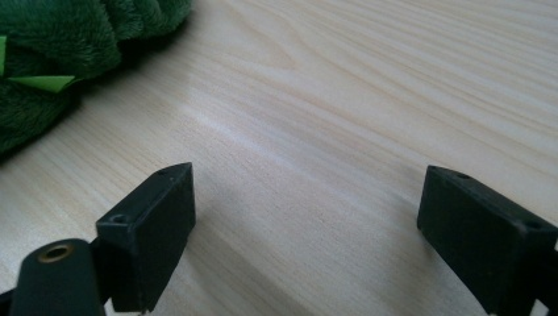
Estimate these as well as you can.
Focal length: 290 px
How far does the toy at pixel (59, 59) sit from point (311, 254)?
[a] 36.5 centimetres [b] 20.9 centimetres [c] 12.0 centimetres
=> [c]
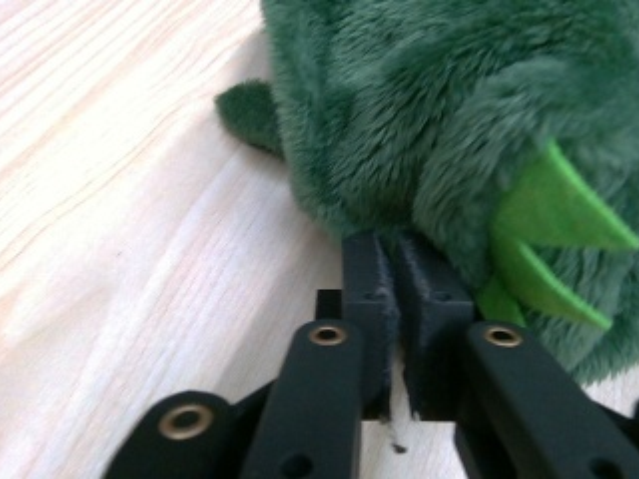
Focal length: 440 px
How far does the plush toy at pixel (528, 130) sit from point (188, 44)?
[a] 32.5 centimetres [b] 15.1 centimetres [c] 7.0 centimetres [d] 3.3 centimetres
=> [b]
